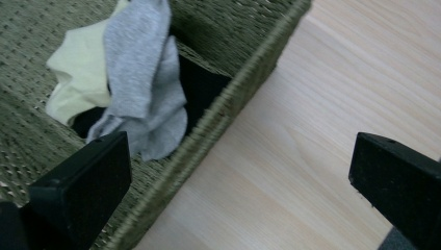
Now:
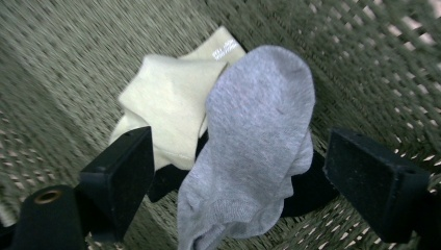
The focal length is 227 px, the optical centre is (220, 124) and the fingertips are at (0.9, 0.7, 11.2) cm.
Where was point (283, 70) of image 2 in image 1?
[156, 7]
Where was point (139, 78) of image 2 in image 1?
[63, 46]
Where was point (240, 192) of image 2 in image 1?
[132, 94]
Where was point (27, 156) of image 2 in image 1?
out of view
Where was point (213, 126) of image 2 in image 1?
[106, 51]
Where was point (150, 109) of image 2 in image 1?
[71, 65]
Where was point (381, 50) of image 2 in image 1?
out of view
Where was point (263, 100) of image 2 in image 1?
[145, 30]
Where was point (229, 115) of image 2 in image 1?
[117, 42]
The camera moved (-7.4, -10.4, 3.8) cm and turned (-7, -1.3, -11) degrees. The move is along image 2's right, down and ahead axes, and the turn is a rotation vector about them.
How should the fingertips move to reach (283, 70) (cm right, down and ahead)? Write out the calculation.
In image 1: (156, 7)
Lens distortion: small
Without the rotation = (156, 7) rotated by (7, 1.3, 11) degrees = (185, -40)
Shift in y = -40 - 70 = -110 px
Pixels from centre = -40 - 124 = -164 px
Depth = (focal length * move down - pixels from centre * move ahead) / shift = (227 * (-10.4) - (-164) * 3.8) / (-110) = (-2360.8 - (-623.2)) / (-110) = -1737.6 / (-110) = 15.8 cm
Right of the camera = (x - centre x) * depth / focal length = (283 - 220) * 15.8 / 227 = 4.4 cm
Down from the camera = (y - centre y) * depth / focal length = (70 - 124) * 15.8 / 227 = -3.8 cm
Offset = (right, down, depth) - fingertips = (4.4, -3.8, 15.8) - (0.9, 0.7, 11.2) = (3.5, -4.5, 4.6) cm
Would closing now pinch that exact spot? no
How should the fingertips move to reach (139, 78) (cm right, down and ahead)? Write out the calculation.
In image 1: (63, 46)
Lens distortion: small
Without the rotation = (63, 46) rotated by (7, 1.3, 11) degrees = (83, -15)
Shift in y = -15 - 78 = -93 px
Pixels from centre = -15 - 124 = -139 px
Depth = (focal length * move down - pixels from centre * move ahead) / shift = (227 * (-10.4) - (-139) * 3.8) / (-93) = (-2360.8 - (-528.2)) / (-93) = -1832.6 / (-93) = 19.7 cm
Right of the camera = (x - centre x) * depth / focal length = (139 - 220) * 19.7 / 227 = -7.0 cm
Down from the camera = (y - centre y) * depth / focal length = (78 - 124) * 19.7 / 227 = -4.0 cm
Offset = (right, down, depth) - fingertips = (-7.0, -4.0, 19.7) - (0.9, 0.7, 11.2) = (-7.9, -4.7, 8.5) cm
Would closing now pinch that exact spot? no
